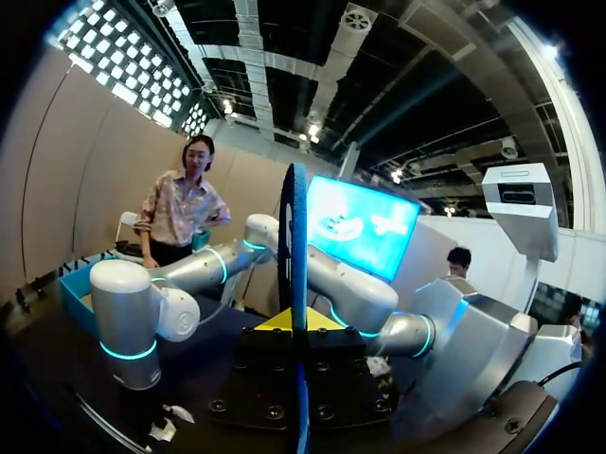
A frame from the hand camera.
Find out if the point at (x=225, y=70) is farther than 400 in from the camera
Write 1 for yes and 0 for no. 0
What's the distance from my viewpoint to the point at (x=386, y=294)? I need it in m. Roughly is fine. 0.35 m.
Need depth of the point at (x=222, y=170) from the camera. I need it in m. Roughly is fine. 2.34 m.
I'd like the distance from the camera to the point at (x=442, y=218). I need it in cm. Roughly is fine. 275 cm.
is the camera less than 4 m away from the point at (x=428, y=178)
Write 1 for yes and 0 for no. 0
